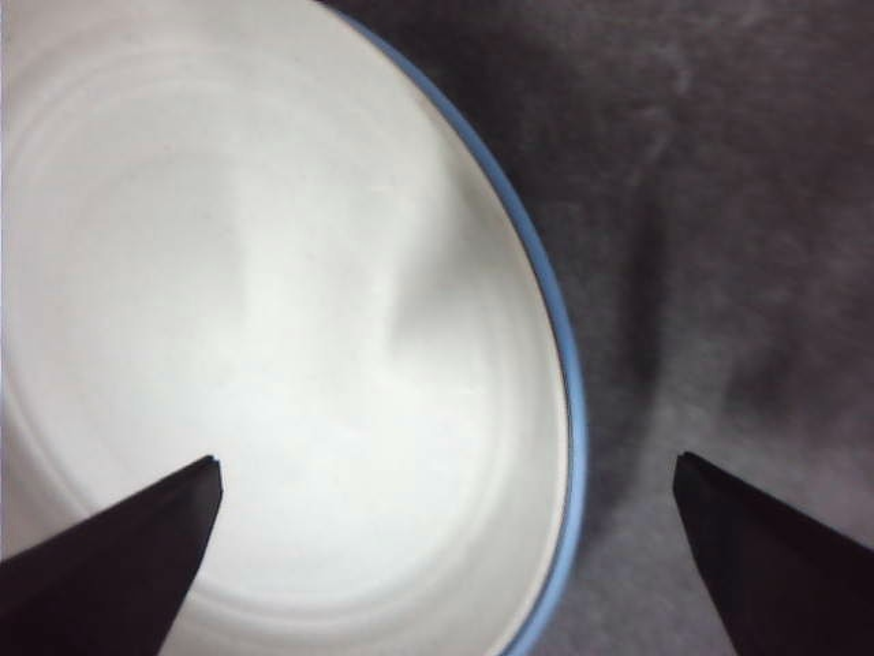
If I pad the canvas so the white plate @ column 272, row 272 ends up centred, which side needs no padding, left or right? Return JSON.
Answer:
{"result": "right"}
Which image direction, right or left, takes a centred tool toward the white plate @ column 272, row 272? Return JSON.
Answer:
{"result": "left"}
